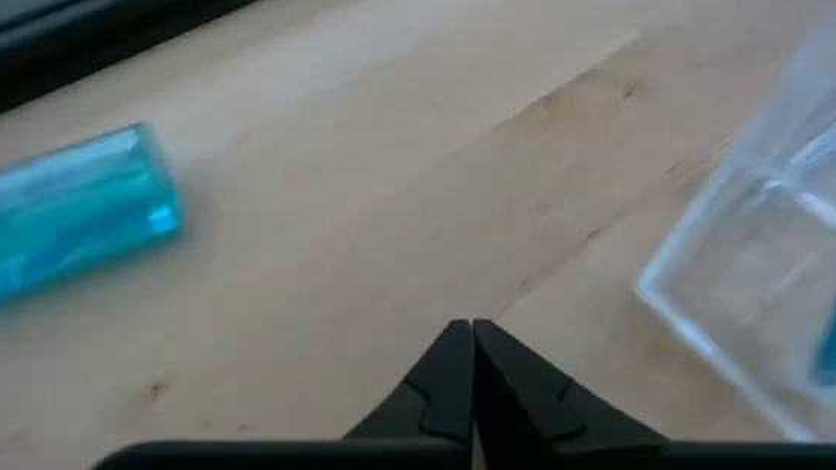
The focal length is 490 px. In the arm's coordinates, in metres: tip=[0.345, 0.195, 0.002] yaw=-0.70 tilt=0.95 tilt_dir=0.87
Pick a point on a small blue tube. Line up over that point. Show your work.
Small blue tube: at (44, 224)
Going straight down, the gripper lands at: (467, 342)
Offset right in the picture ≈ -0.108 m
Offset up in the picture ≈ 0.031 m
Picture right, in the arm's axes = (cos(yaw), sin(yaw)) = (cos(-0.70), sin(-0.70)) = (0.765, -0.644)
Picture up, in the arm's axes = (-sin(yaw), cos(yaw)) = (0.644, 0.765)
Move = offset right · picture right + offset up · picture up = -0.108 · (0.765, -0.644) + 0.031 · (0.644, 0.765) = (-0.063, 0.093) m
New position = tip + move = (0.345, 0.195) + (-0.063, 0.093) = (0.282, 0.288) m
Length of the move = √((-0.063)² + 0.093²) = 0.112 m
Already lined up (within 0.02 m)? 0.112 ≥ 0.02, so no
